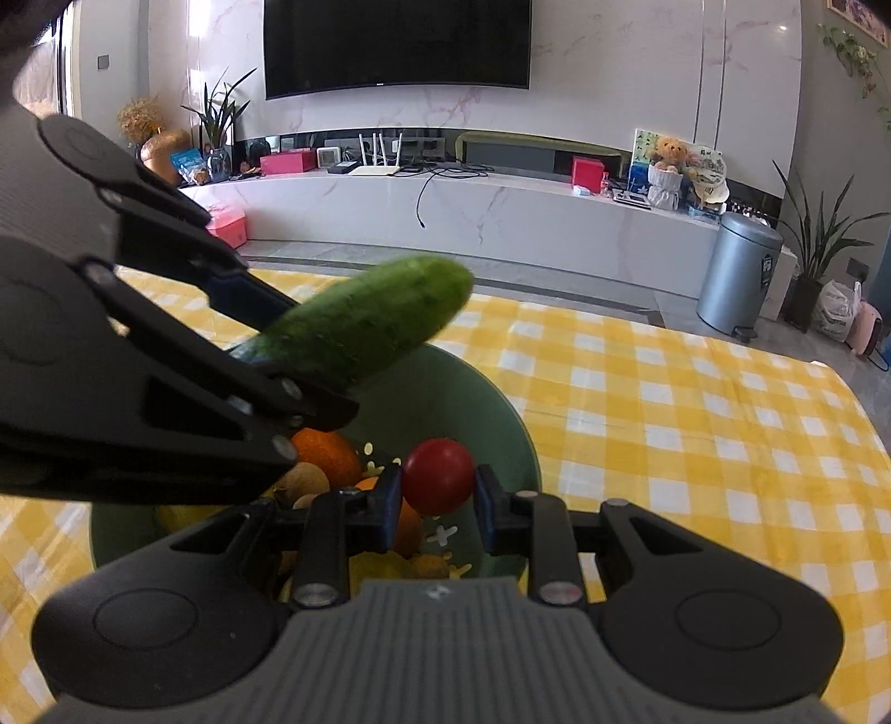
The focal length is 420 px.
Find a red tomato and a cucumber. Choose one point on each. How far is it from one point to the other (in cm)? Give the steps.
Red tomato: pixel (438, 477), depth ≈ 13.1 cm
Cucumber: pixel (367, 326), depth ≈ 13.8 cm
Difference in the image plane ≈ 5.4 cm
Depth difference = 13.8 - 13.1 = 0.7 cm
Distance = √(difference in the image plane² + depth difference²) = √(5.4² + 0.7²) = 5.4 cm
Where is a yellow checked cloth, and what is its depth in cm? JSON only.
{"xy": [695, 423], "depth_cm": 28.9}
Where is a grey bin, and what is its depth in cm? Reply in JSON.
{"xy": [738, 273], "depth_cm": 110.9}
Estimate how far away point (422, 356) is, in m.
0.221
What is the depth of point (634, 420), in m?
0.292
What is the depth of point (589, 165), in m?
1.429
